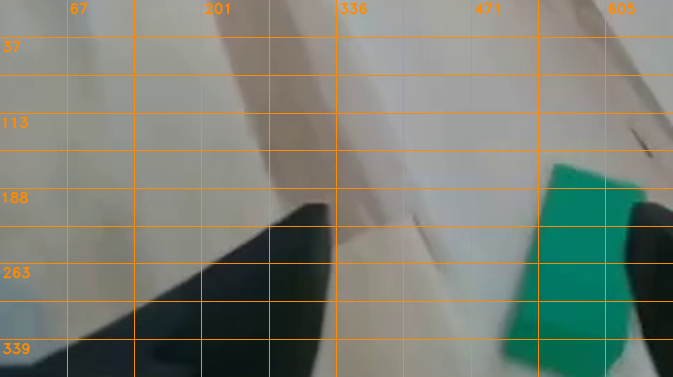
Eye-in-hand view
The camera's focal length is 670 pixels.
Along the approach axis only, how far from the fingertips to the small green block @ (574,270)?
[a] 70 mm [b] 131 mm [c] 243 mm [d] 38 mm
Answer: [a] 70 mm
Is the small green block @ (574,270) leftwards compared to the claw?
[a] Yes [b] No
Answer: [b] No
